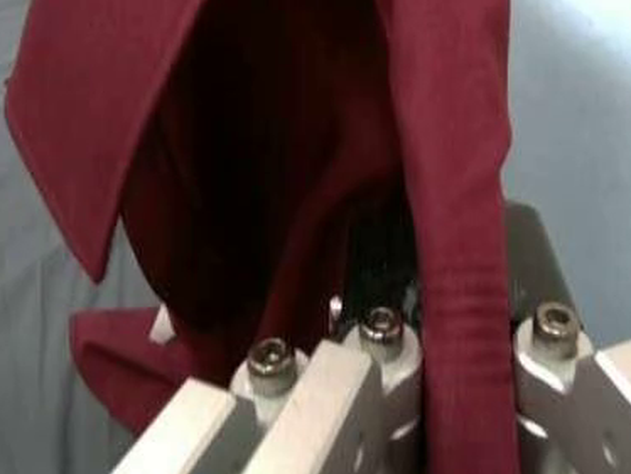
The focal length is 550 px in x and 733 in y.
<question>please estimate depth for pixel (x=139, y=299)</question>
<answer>About 58.6cm</answer>
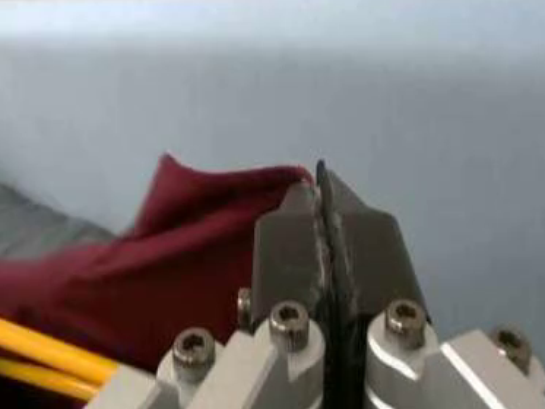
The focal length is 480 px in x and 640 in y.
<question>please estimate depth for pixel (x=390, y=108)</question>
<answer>About 54.4cm</answer>
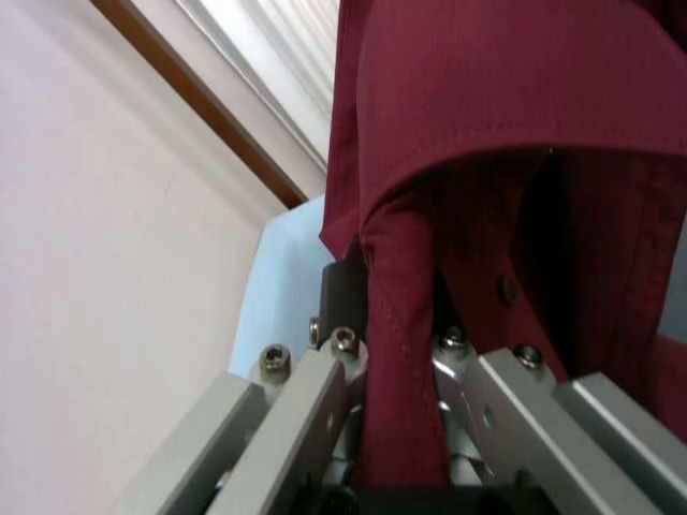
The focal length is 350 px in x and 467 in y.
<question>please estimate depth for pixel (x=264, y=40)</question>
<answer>About 99.1cm</answer>
